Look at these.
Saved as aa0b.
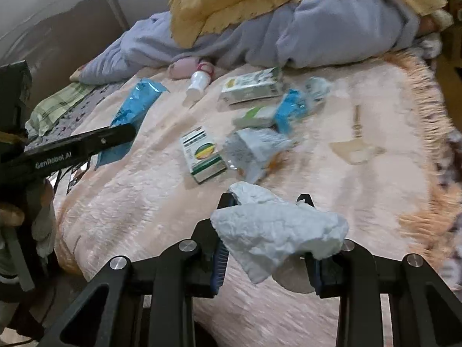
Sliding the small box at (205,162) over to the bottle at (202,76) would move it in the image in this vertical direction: up.
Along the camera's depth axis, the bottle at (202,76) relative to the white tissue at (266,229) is farther.
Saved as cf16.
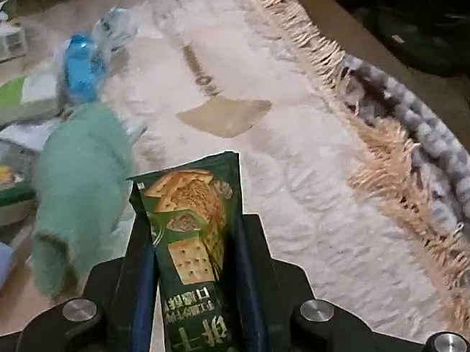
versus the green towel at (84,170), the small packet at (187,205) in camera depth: closer
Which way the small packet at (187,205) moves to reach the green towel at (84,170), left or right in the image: left.
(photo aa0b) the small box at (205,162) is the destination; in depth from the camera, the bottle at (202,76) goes closer
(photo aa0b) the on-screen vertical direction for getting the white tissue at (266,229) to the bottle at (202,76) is up
